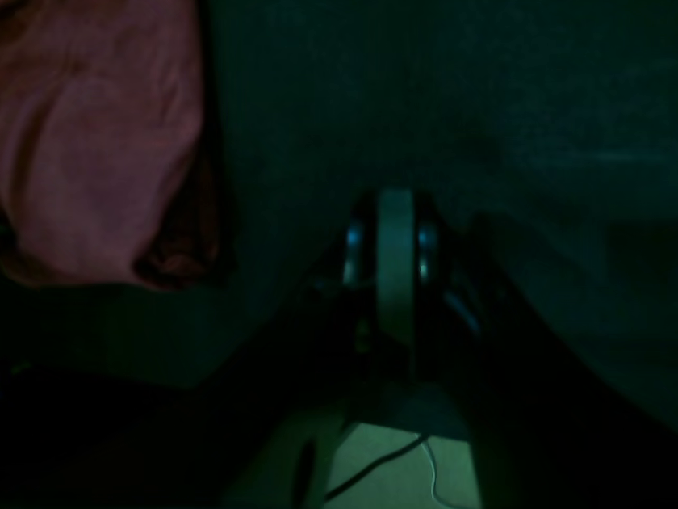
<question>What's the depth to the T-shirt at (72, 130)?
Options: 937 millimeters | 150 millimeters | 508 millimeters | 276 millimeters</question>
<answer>276 millimeters</answer>
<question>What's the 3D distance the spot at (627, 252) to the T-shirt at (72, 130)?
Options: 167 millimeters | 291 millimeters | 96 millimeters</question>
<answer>291 millimeters</answer>
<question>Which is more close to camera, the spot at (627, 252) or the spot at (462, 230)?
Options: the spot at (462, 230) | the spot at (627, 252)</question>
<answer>the spot at (627, 252)</answer>
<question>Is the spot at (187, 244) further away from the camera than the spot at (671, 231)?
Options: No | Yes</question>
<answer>Yes</answer>
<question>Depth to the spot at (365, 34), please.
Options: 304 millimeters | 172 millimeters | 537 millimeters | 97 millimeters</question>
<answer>172 millimeters</answer>
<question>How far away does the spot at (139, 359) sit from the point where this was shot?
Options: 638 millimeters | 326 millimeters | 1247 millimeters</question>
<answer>326 millimeters</answer>
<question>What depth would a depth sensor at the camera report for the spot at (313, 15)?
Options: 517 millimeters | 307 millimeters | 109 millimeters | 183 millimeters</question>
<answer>183 millimeters</answer>
